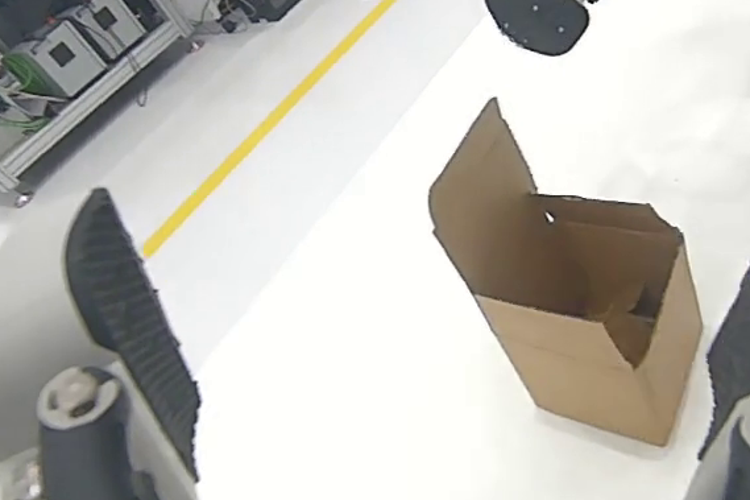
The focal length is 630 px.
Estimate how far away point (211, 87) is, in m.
2.789
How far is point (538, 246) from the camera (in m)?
0.349
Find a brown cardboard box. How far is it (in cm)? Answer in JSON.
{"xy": [581, 286], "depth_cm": 38.2}
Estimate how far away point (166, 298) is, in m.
1.828
